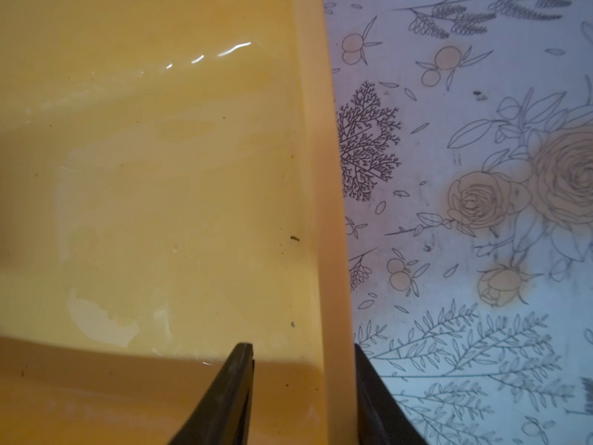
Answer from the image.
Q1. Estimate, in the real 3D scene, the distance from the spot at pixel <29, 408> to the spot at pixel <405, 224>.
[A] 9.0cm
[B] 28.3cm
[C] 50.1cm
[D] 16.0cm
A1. [B]

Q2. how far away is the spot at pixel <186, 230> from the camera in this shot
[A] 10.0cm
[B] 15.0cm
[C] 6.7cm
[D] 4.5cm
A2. [B]

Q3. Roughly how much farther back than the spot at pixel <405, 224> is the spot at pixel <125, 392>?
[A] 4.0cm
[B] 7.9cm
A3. [A]

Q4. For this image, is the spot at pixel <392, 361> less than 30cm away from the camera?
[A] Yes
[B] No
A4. [A]

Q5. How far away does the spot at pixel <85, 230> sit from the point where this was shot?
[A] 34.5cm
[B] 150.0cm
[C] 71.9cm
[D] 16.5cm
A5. [D]

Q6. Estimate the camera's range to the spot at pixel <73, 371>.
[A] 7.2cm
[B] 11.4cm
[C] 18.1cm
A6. [C]

